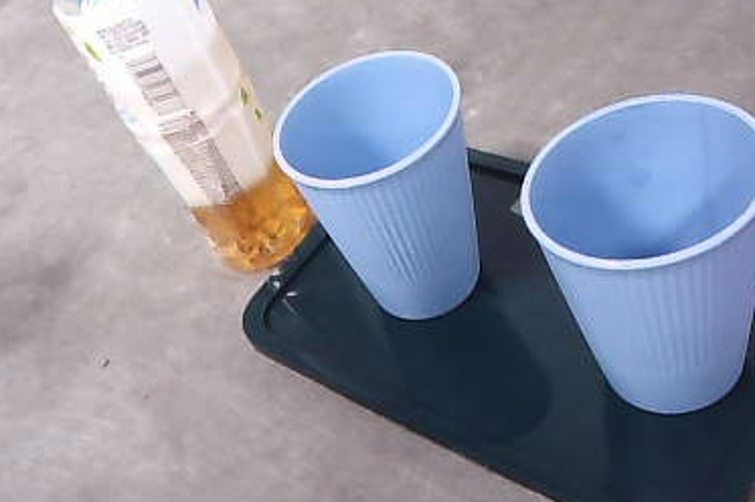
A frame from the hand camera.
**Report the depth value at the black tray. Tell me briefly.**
About 416 mm from the camera.

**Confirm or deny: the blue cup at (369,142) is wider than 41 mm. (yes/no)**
yes

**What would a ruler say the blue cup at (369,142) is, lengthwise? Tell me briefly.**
Approximately 120 mm.

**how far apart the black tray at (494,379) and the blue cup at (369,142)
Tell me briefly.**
Close to 127 mm.

